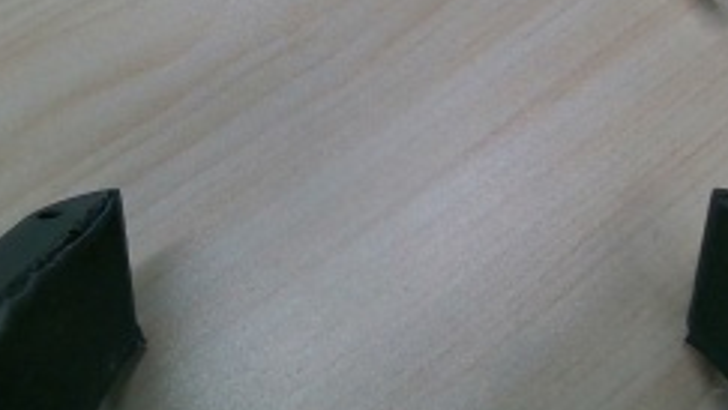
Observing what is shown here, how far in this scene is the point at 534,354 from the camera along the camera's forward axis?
10.4 centimetres

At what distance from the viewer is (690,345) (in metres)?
0.105

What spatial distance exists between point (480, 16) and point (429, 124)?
0.093 ft

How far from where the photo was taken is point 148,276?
0.107 meters

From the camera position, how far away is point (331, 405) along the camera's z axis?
0.099m

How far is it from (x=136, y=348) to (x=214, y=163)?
0.035m

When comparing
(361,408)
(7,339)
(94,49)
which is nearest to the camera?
(7,339)

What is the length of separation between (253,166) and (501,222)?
0.045m

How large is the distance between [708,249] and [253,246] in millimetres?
68

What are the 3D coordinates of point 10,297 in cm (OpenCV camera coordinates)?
(-3.5, 0.9, 6.3)

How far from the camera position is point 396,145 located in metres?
0.119

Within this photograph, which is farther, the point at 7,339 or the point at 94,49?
the point at 94,49

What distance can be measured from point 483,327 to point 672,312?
0.102ft

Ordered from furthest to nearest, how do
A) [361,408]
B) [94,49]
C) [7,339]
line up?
[94,49]
[361,408]
[7,339]

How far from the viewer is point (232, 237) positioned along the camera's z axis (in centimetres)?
11.0

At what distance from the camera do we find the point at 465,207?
11.4 centimetres

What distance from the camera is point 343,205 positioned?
0.373ft

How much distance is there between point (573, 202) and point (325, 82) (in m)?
0.051

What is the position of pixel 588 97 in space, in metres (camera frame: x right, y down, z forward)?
(0.043, -0.021, 0.124)

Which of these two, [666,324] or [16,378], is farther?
[666,324]

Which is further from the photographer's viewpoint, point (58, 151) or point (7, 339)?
point (58, 151)

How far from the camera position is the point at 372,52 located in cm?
12.8

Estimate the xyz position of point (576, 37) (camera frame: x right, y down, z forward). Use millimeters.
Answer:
(43, -34, 130)
